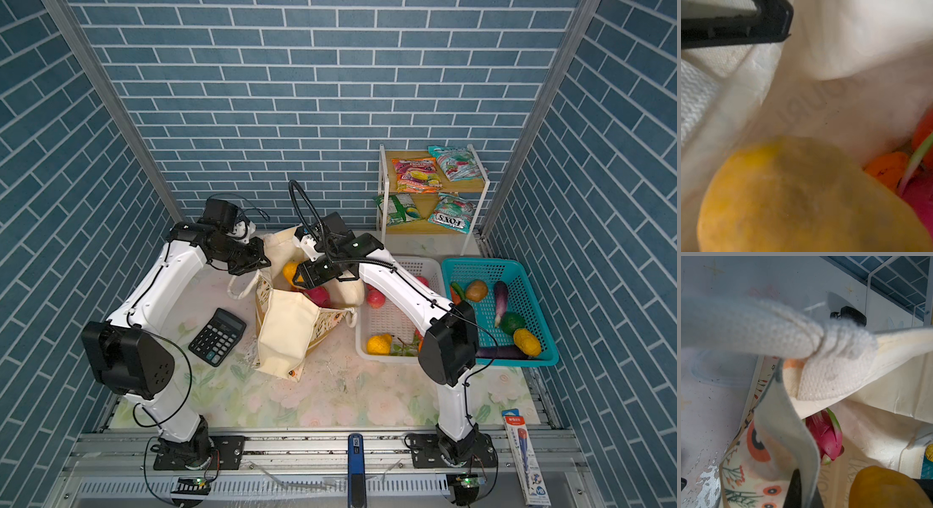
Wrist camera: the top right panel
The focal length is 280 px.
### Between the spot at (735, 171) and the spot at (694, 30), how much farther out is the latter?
about 1.3 inches

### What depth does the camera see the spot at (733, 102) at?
about 5.1 inches

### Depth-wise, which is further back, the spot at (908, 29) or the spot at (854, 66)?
the spot at (854, 66)

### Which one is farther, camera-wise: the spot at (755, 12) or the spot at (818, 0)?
the spot at (818, 0)

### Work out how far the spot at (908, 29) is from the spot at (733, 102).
about 3.4 inches

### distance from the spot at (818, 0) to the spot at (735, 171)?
about 4.0 inches

